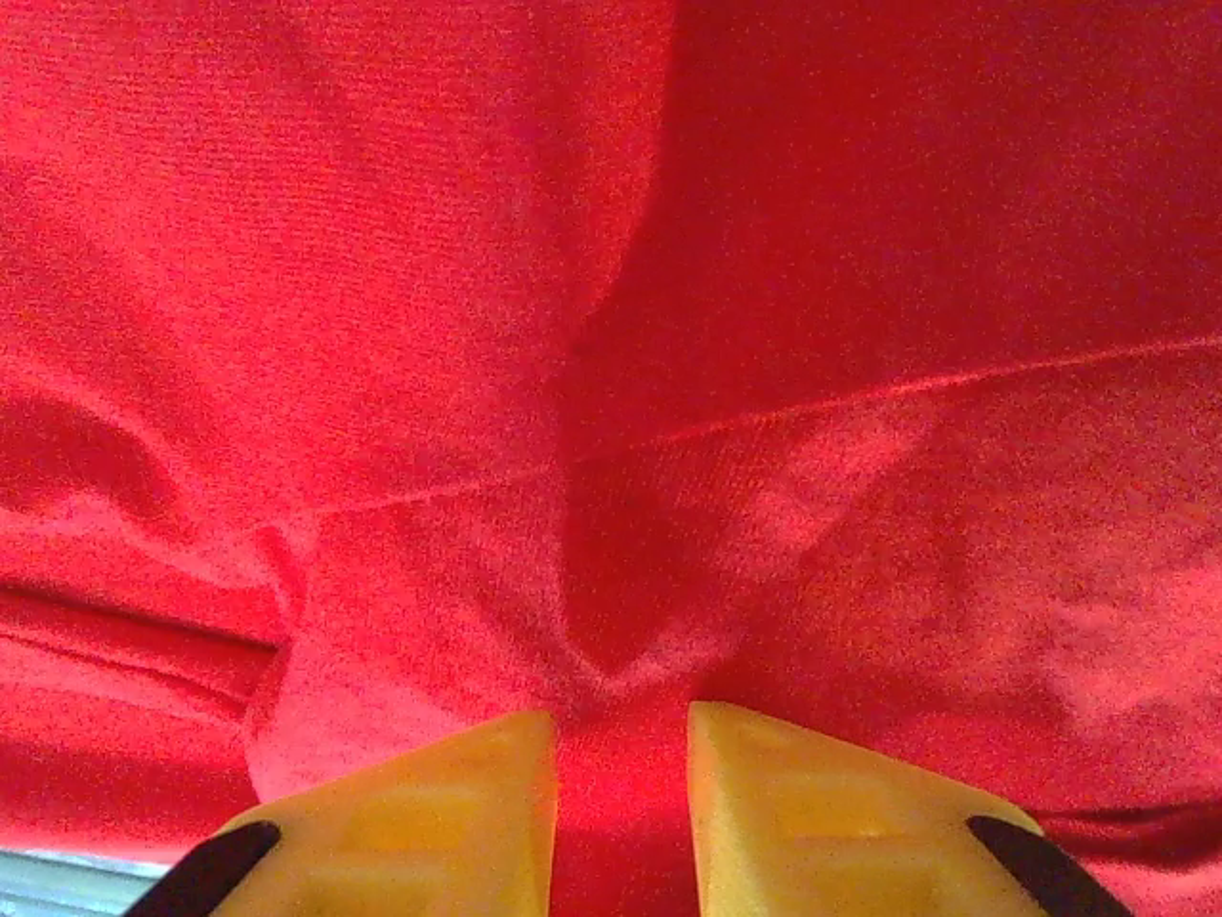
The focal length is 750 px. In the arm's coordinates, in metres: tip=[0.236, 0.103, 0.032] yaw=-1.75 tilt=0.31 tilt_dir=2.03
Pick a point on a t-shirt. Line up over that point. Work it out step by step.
T-shirt: at (382, 287)
Going straight down, the gripper lands at: (629, 712)
Offset right in the image ≈ -0.023 m
Offset up in the image ≈ 0.057 m
Image right, in the arm's axes = (cos(yaw), sin(yaw)) = (cos(-1.75), sin(-1.75)) = (-0.178, -0.984)
Image up, in the arm's axes = (-sin(yaw), cos(yaw)) = (0.984, -0.178)
Move = offset right · image right + offset up · image up = -0.023 · (-0.178, -0.984) + 0.057 · (0.984, -0.178) = (0.060, 0.012) m
Goal = tip + move = (0.236, 0.103) + (0.060, 0.012) = (0.296, 0.115) m
Distance to move = √(0.060² + 0.012²) = 0.061 m
Lined up before moving (within 0.02 m)? 0.061 ≥ 0.02, so no
